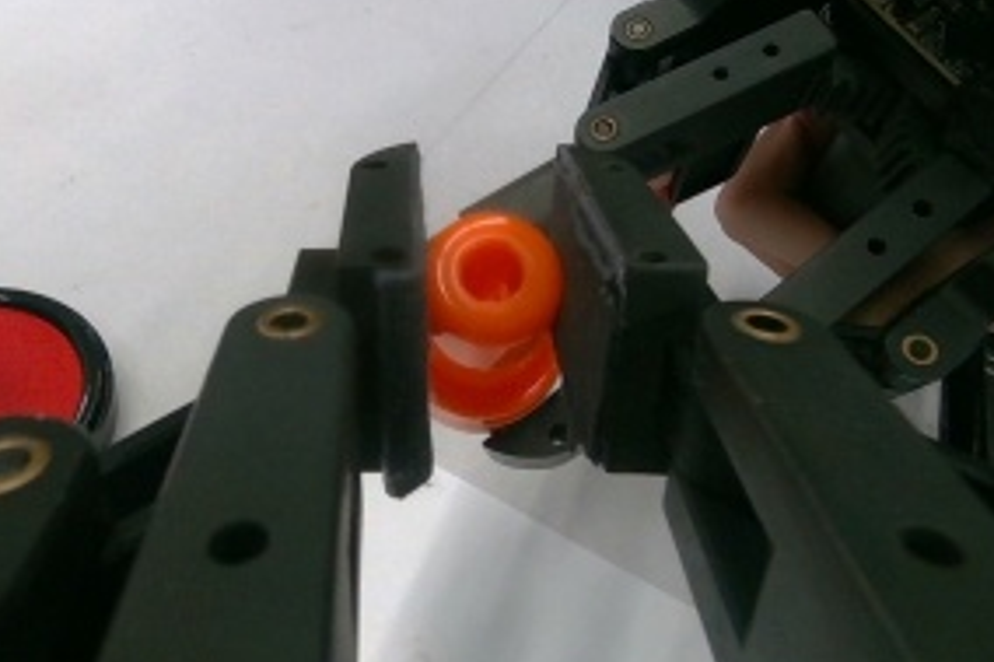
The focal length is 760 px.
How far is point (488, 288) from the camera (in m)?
0.105
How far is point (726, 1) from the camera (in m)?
0.137
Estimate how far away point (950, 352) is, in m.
0.115
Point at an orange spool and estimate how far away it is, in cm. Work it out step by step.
Position in the image: (491, 257)
Opposite edges: (495, 215), (495, 425)
Size in pixels = 425 − 215 = 210 px
True size ≈ 3.0 cm
Distance from the camera = focal length × true size / size in pixels = 760 × 3.0 / 210 = 10.9 cm
